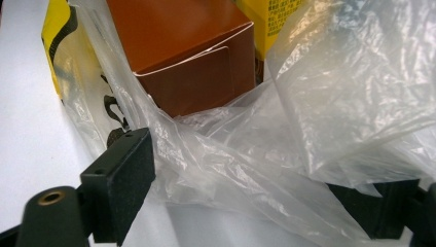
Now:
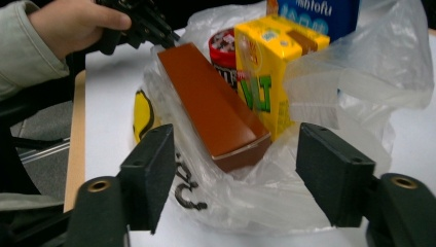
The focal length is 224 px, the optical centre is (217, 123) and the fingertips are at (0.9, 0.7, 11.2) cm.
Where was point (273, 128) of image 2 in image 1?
[260, 21]
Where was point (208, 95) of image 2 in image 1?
out of view
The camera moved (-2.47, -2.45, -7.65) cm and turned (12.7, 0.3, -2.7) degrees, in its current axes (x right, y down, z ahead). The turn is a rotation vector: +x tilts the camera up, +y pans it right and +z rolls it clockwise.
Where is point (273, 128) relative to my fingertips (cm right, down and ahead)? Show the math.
In image 1: (260, 21)
Lens distortion: small
With the camera's turn undone = (260, 21) rotated by (-12.7, -0.3, 2.7) degrees = (259, 78)
Shift in y = 78 - 128 = -50 px
Pixels from centre = 78 - 123 = -45 px
Depth = (focal length · move down - pixels from centre · move ahead) / shift = (224 · (-2.45) - (-45) · (-7.65)) / (-50) = (-548.8 - 344.25) / (-50) = -893.05 / (-50) = 17.9 cm
Right of the camera = (x - centre x) · depth / focal length = (273 - 217) · 17.9 / 224 = 4.5 cm
Down from the camera = (y - centre y) · depth / focal length = (128 - 123) · 17.9 / 224 = 0.4 cm
From the fingertips = (right, down, depth) - fingertips = (4.5, 0.4, 17.9) - (0.9, 0.7, 11.2) = (3.6, -0.3, 6.7) cm
Between the fingers? no
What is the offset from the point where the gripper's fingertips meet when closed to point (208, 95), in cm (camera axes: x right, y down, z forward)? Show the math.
In image 1: out of view, so can't triangulate
Estimated depth ≈ 20.7 cm
Right of the camera = (x - centre x) · depth / focal length = (208 - 217) · 20.7 / 224 = -0.8 cm
Down from the camera = (y - centre y) · depth / focal length = (95 - 123) · 20.7 / 224 = -2.6 cm
From the fingertips = (right, down, depth) - fingertips = (-0.8, -2.6, 20.7) - (0.9, 0.7, 11.2) = (-1.7, -3.3, 9.5) cm
Between the fingers? no
